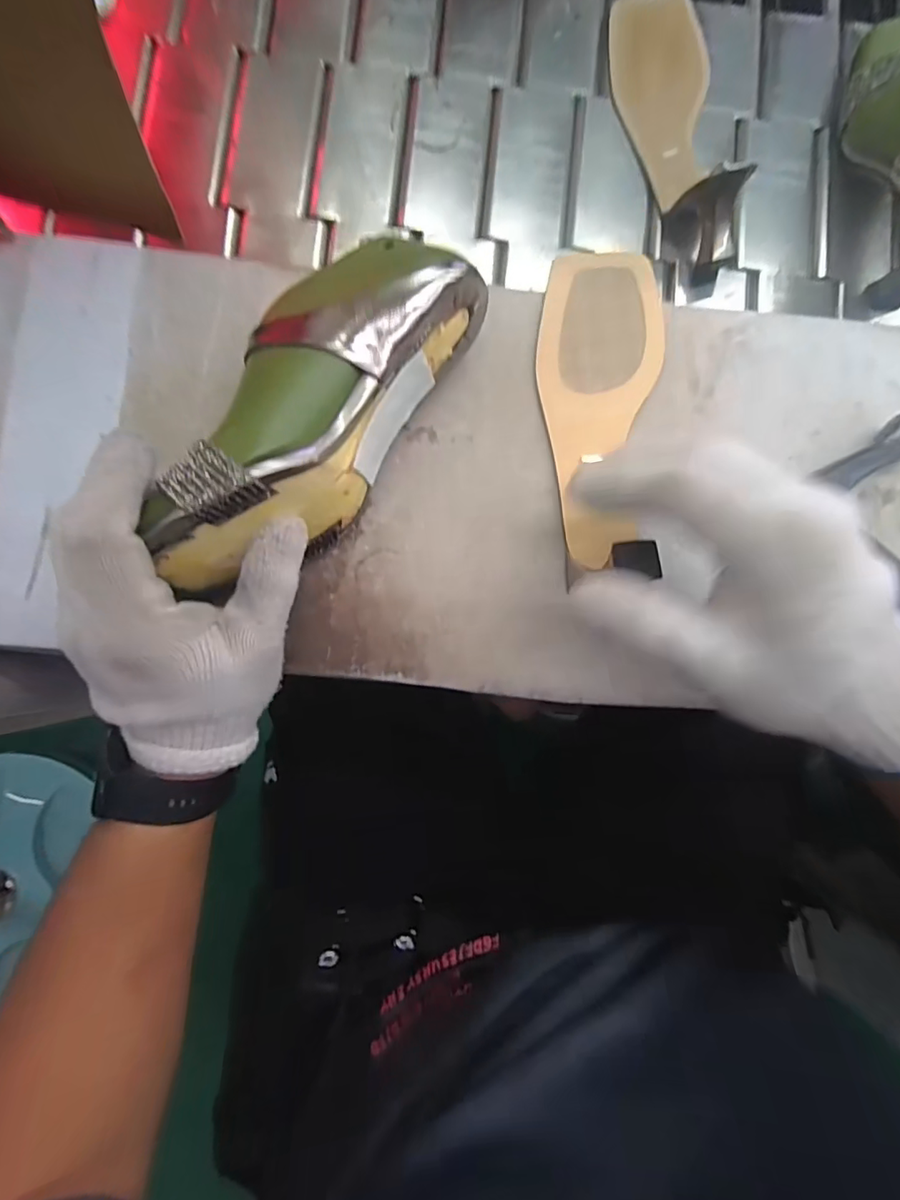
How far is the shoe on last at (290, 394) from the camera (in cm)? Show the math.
Endpoints: (420, 238), (184, 598)
True size ~ 22.5 cm
Size in the image = sqrt((420 - 184)**2 + (598 - 238)**2) = 430 px
Focal length ~ 520 px
Depth = focal length * true size / size in the image = 520 * 22.5 / 430 = 27.2 cm
